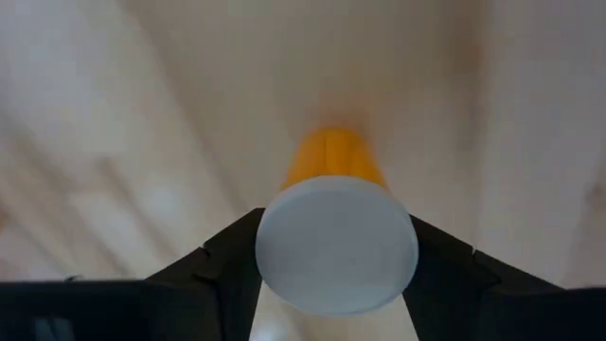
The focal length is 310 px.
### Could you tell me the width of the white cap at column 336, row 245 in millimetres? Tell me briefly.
41 mm or so.

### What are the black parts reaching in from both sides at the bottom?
They are the fingers of a gripper.

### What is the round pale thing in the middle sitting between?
It is between the two black gripper fingers.

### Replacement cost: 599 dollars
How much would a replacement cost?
599 dollars

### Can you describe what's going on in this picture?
A black gripper is holding an object with a round white end and an orange part beyond it. The background is a blurry, pale beige surface with some faint darker streaks.

